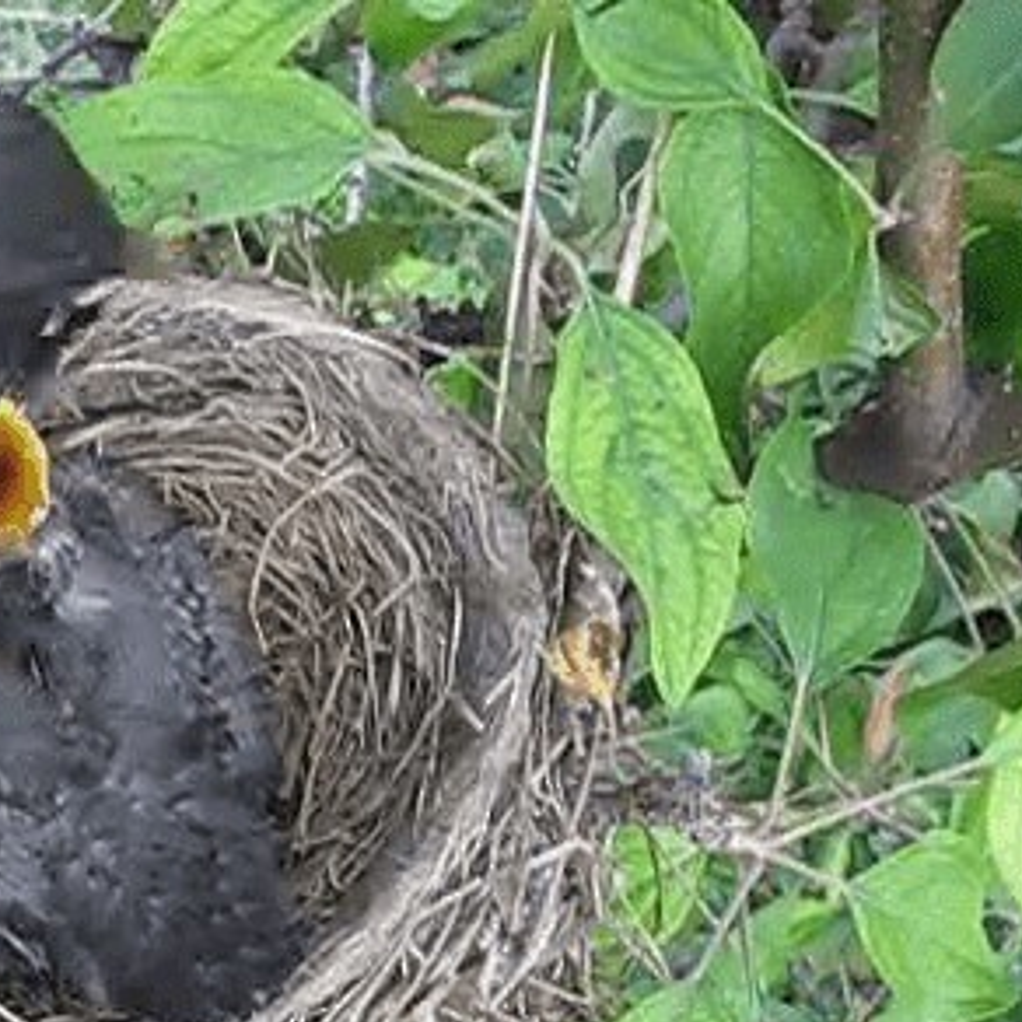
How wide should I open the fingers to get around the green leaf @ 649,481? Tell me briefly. Probably around 23 mm.
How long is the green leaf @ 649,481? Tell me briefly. It's about 55 mm long.
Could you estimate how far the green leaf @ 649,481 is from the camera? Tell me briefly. About 610 mm from the camera.
